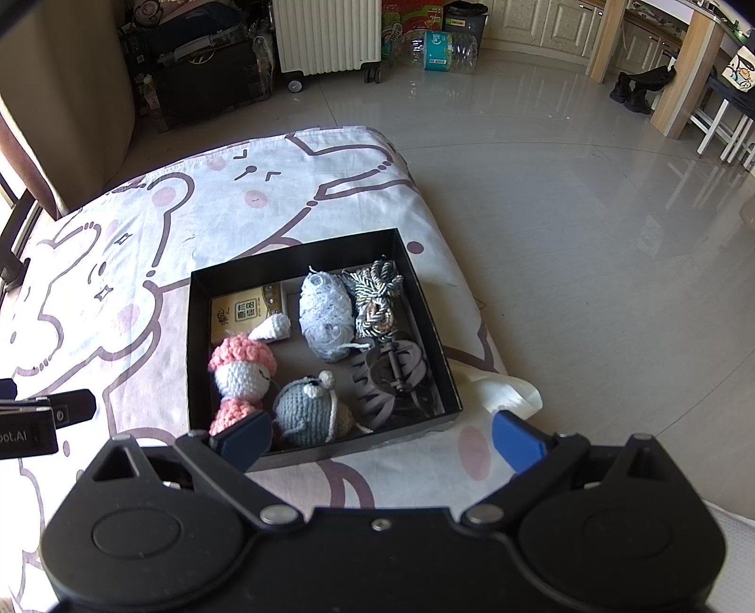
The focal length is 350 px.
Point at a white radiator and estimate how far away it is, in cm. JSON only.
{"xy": [325, 33], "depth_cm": 81.8}
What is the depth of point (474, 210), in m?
0.677
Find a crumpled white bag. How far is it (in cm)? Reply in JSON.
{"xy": [504, 391], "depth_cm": 29.2}
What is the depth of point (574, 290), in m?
0.586
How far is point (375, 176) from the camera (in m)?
0.457
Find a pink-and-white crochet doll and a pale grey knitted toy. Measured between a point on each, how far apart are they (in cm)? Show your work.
Pink-and-white crochet doll: at (243, 373), depth ≈ 24.7 cm
Pale grey knitted toy: at (305, 412), depth ≈ 24.8 cm
Difference in the image plane ≈ 5.5 cm
Depth difference = 24.8 - 24.7 = 0.1 cm
Straight-line distance = √(difference in the image plane² + depth difference²) = √(5.5² + 0.1²) = 5.5 cm
